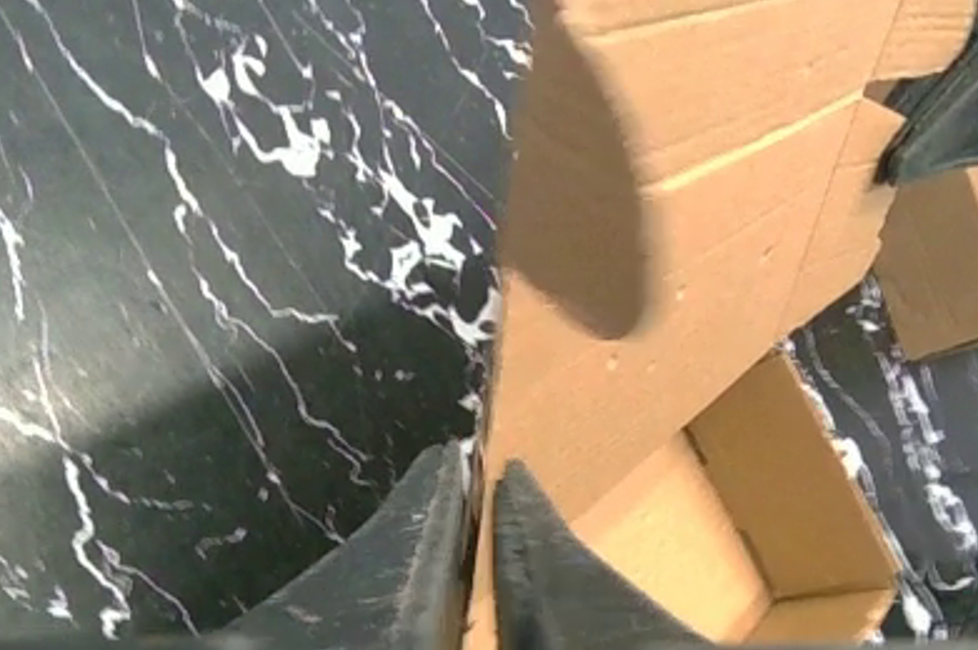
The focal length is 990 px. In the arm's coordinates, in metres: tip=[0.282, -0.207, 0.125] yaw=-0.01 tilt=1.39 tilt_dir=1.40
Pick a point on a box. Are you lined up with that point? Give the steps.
Box: at (706, 238)
Spot straight below the gripper: (165, 599)
Offset right in the image ≈ 0.067 m
Offset up in the image ≈ 0.073 m
Image right, in the arm's axes = (cos(yaw), sin(yaw)) = (cos(-0.01), sin(-0.01)) = (1.000, -0.010)
Image up, in the arm's axes = (-sin(yaw), cos(yaw)) = (0.010, 1.000)
Move = offset right * image right + offset up * image up = 0.067 * (1.000, -0.010) + 0.073 * (0.010, 1.000) = (0.068, 0.072) m
Target = tip + move = (0.282, -0.207) + (0.068, 0.072) = (0.350, -0.135) m
Length of the move = sqrt(0.068^2 + 0.072^2) = 0.099 m
Lined up (within 0.02 m)? 0.099 >= 0.02, so no
